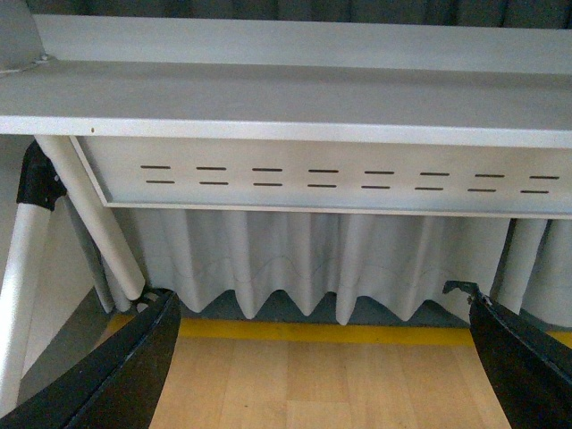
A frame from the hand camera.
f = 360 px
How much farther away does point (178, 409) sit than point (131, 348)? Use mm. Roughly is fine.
583 mm.
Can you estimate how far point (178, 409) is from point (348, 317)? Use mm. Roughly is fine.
392 mm.
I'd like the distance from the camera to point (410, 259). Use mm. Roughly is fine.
745 mm.
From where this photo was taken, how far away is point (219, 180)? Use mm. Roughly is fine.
571 mm.
